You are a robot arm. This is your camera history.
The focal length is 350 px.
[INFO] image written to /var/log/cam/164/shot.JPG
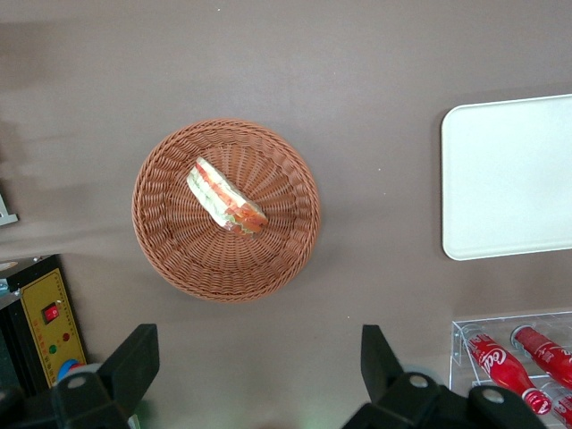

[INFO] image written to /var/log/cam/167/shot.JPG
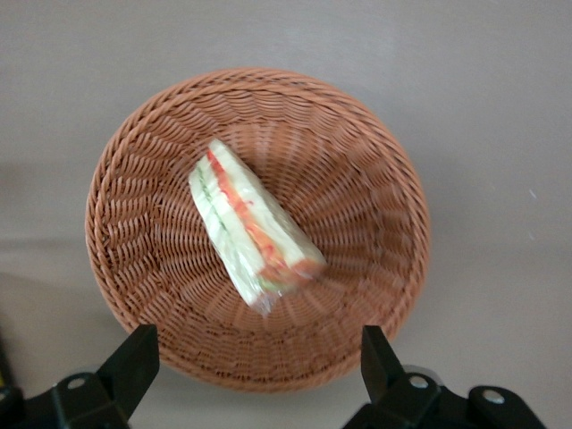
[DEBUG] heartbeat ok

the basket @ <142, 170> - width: 29 cm
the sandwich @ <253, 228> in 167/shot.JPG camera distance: 24 cm
